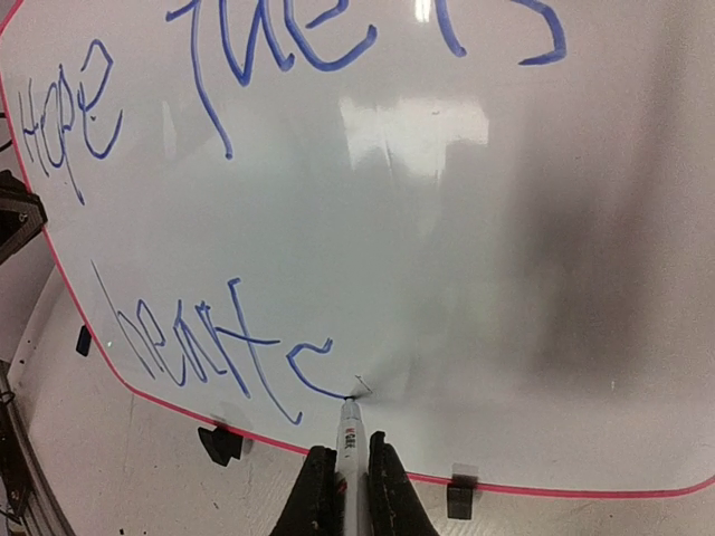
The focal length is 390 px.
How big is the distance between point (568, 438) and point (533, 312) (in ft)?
0.218

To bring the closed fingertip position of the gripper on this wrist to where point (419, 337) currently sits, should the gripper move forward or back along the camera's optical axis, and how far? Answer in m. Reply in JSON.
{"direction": "forward", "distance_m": 0.039}

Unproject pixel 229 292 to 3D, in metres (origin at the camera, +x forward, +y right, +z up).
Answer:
(0.160, -0.051, -0.010)

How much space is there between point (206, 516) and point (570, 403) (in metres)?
0.263

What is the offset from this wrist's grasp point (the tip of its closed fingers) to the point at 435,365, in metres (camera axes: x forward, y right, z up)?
(0.042, 0.029, 0.015)

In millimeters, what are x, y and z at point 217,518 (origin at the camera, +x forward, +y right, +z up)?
(233, -98, -186)

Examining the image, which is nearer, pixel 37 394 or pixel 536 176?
pixel 536 176

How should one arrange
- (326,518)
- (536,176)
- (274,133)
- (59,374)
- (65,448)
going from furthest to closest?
(59,374) → (65,448) → (274,133) → (536,176) → (326,518)

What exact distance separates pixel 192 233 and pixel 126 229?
1.96 inches

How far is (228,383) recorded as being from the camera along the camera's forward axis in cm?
19.9

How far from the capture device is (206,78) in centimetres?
11.4

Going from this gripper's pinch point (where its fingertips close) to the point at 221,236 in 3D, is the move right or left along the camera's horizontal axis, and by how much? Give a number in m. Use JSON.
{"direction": "left", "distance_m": 0.052}

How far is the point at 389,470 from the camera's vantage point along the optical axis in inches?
3.09

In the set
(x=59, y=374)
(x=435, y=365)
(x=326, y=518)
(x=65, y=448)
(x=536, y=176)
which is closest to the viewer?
(x=326, y=518)

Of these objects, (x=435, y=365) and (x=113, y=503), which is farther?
(x=113, y=503)

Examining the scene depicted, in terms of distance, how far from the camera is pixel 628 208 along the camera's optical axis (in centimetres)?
8.5

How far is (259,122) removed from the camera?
0.378 ft

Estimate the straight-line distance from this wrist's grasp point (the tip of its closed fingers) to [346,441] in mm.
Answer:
11

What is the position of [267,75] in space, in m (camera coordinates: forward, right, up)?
(0.106, -0.025, 0.059)

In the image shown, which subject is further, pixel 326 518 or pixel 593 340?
pixel 593 340

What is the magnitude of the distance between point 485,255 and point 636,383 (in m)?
0.076

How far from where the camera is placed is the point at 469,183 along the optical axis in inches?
3.94

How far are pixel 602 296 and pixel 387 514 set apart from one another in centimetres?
8.7

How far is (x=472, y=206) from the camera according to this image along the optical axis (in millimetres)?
103

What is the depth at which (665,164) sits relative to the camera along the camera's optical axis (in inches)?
2.94

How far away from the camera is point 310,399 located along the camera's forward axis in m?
0.175
